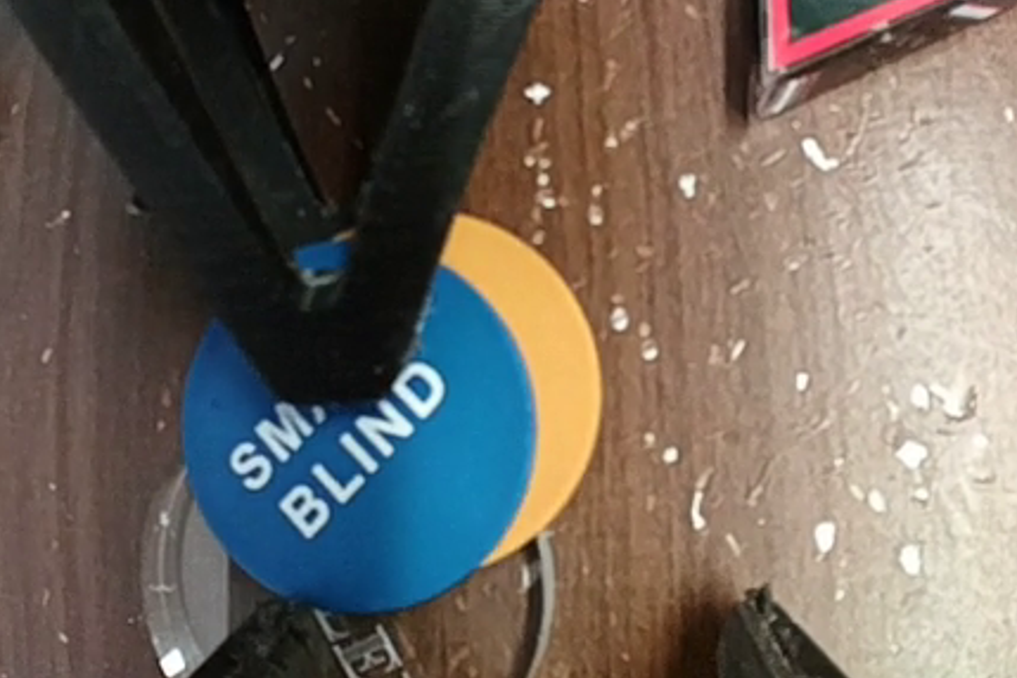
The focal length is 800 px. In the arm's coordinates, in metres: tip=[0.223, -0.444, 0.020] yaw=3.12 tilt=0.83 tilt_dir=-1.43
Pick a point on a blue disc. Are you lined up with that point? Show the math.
Blue disc: pixel (359, 510)
Where the gripper would land if lowered straight down: (529, 632)
Error right in the image ≈ -0.017 m
Error up in the image ≈ 0.017 m
Image right, in the arm's axes = (cos(yaw), sin(yaw)) = (cos(3.12), sin(3.12)) = (-1.000, 0.022)
Image up, in the arm's axes = (-sin(yaw), cos(yaw)) = (-0.022, -1.000)
Move = error right × image right + error up × image up = -0.017 × (-1.000, 0.022) + 0.017 × (-0.022, -1.000) = (0.017, -0.017) m
Target = tip + move = (0.223, -0.444) + (0.017, -0.017) = (0.240, -0.461) m
Length of the move = √(0.017² + (-0.017)²) = 0.024 m
Lined up (within 0.02 m)? 0.024 ≥ 0.02, so no
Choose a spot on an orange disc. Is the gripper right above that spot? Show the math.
Orange disc: pixel (532, 302)
Where the gripper would land if lowered straight down: (529, 632)
Error right in the image ≈ 0.004 m
Error up in the image ≈ 0.043 m
Image right, in the arm's axes = (cos(yaw), sin(yaw)) = (cos(3.12), sin(3.12)) = (-1.000, 0.022)
Image up, in the arm's axes = (-sin(yaw), cos(yaw)) = (-0.022, -1.000)
Move = error right × image right + error up × image up = 0.004 × (-1.000, 0.022) + 0.043 × (-0.022, -1.000) = (-0.005, -0.043) m
Target = tip + move = (0.223, -0.444) + (-0.005, -0.043) = (0.218, -0.487) m
Length of the move = √((-0.005)² + (-0.043)²) = 0.043 m
Lined up (within 0.02 m)? 0.043 ≥ 0.02, so no
